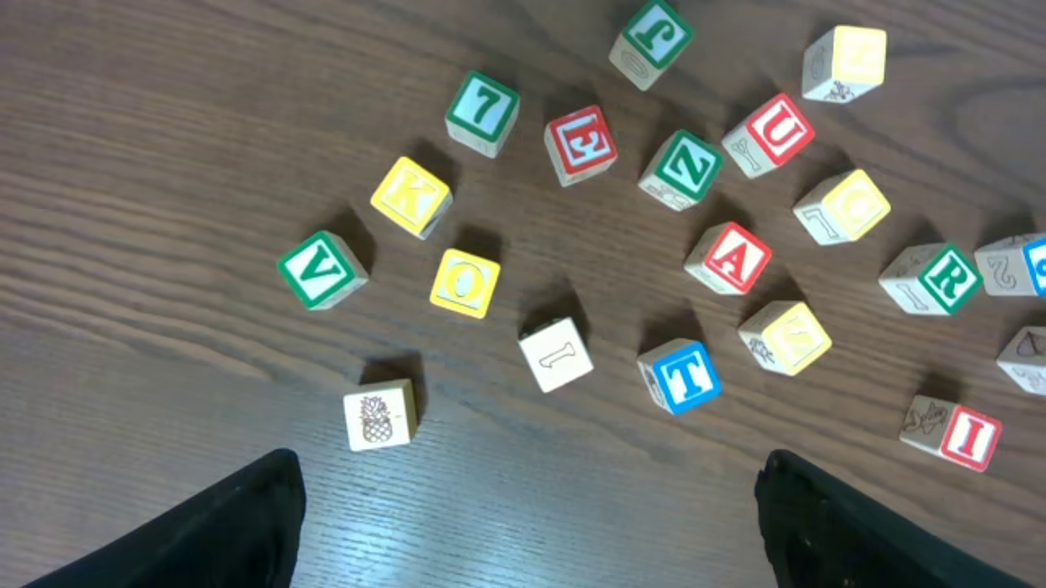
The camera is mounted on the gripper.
To place the red-faced cube at column 579, row 141 at the yellow block at column 796, row 340, which direction across the image would it travel, left or right? Right.
Do you think the yellow-faced cube at column 466, row 278 is too wide for the gripper fingers if they open to 2 in? Yes or no? No.
Keeping the yellow block at column 796, row 340 where it is, which way must the yellow-faced cube at column 466, row 278 be moved to reach it, right or left? Right.
I'm curious, is the red-faced cube at column 579, row 141 narrower than 0.59 in? Yes or no? No.
Would the gripper, opening to 2 in, be wide enough for the yellow block at column 796, row 340? Yes or no? Yes.
